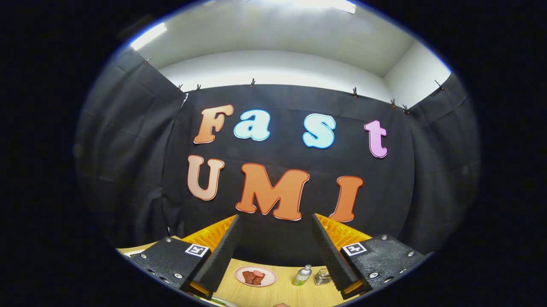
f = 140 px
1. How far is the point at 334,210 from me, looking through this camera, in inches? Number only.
25.4
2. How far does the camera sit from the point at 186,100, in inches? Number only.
41.1
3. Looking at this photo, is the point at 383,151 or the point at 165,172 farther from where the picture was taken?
point at 165,172
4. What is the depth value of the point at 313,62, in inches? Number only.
56.0
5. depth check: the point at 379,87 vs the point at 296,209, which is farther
point at 379,87
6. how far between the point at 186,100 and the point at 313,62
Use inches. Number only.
65.5
